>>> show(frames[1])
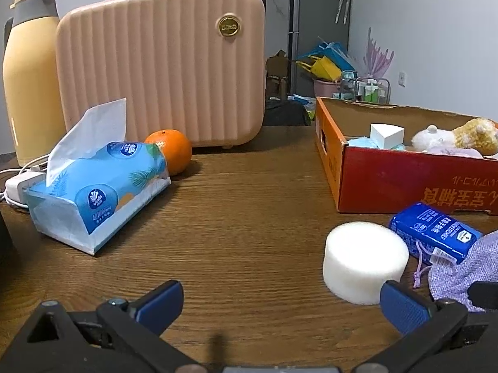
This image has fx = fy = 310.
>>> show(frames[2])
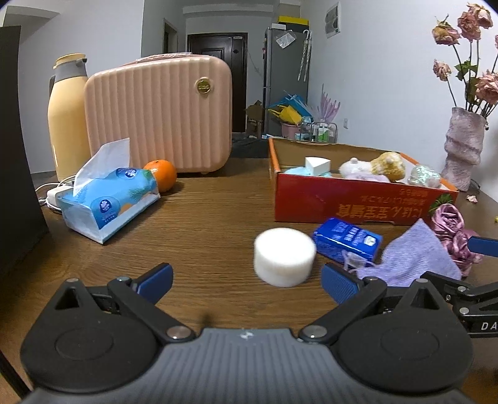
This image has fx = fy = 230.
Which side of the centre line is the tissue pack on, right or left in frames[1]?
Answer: right
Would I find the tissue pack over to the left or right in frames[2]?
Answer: left
